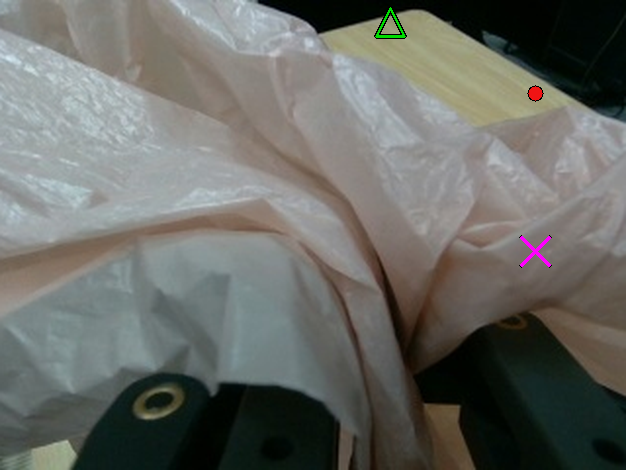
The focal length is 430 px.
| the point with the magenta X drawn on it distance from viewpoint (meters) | 0.064 |
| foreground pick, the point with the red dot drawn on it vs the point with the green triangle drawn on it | point with the red dot drawn on it |
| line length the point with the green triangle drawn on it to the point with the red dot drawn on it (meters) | 0.265 |
